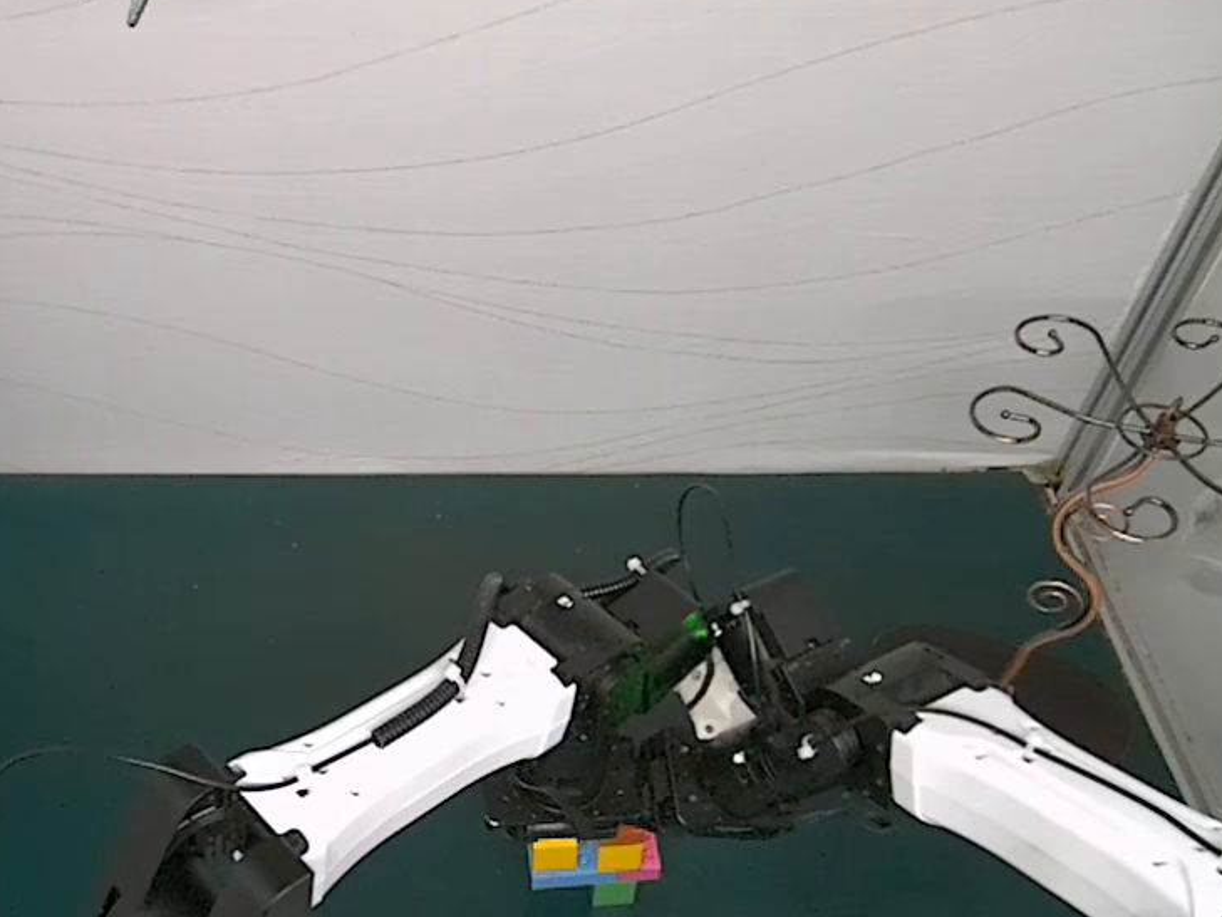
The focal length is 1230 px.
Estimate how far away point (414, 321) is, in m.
1.136
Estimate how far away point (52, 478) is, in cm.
126.9
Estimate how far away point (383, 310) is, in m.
1.129
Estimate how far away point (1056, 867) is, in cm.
54.4
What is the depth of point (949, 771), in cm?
58.5
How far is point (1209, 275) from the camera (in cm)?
106.3
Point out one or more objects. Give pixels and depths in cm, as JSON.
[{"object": "copper curled hook stand", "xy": [1145, 438], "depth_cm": 82.5}]
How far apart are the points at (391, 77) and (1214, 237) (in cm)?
70.3
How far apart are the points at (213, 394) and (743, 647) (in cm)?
68.0
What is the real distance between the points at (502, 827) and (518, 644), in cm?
19.9
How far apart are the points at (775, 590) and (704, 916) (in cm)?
33.8
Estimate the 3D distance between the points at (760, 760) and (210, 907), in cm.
34.8
